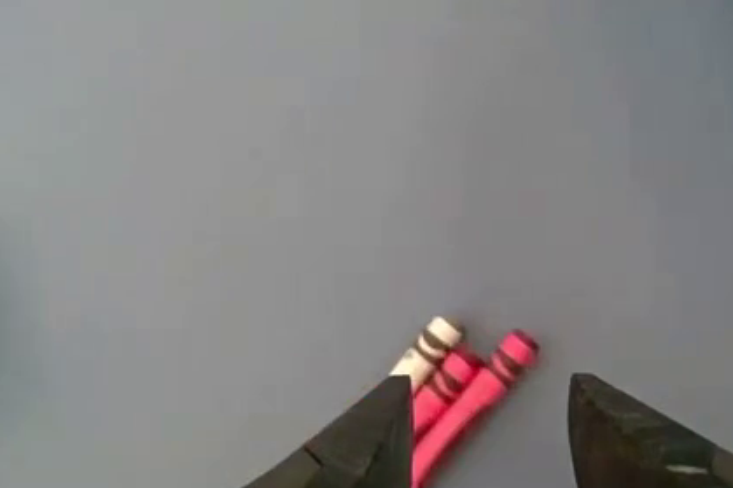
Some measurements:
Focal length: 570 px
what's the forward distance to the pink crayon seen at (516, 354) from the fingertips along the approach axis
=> 3.4 centimetres.
